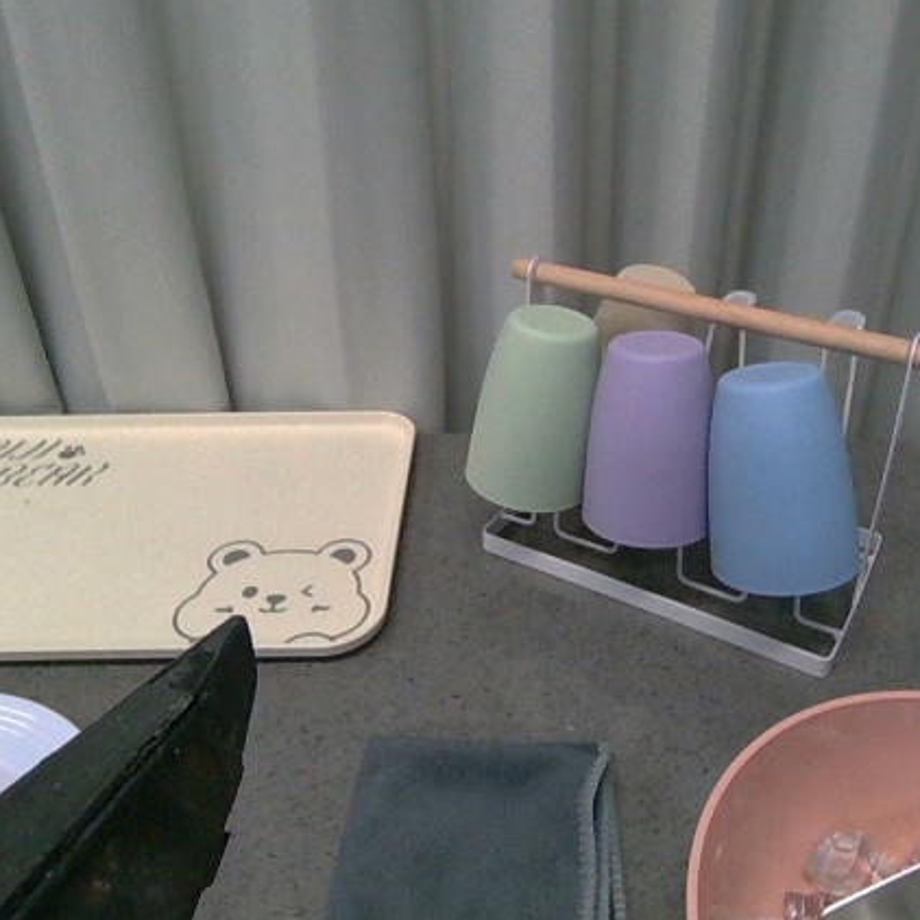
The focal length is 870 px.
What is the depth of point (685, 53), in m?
0.587
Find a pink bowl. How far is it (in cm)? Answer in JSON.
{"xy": [849, 829], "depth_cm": 34.5}
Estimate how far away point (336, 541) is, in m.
0.576
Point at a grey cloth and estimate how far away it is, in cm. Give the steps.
Location: (474, 851)
Endpoints: (339, 846), (620, 846)
Span in the image = 620 − 339 = 281 px
True span ≈ 12.2 cm
Depth = focal length × true span ÷ span in the image = 870 × 12.2 ÷ 281 = 37.8 cm
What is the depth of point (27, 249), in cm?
66.1
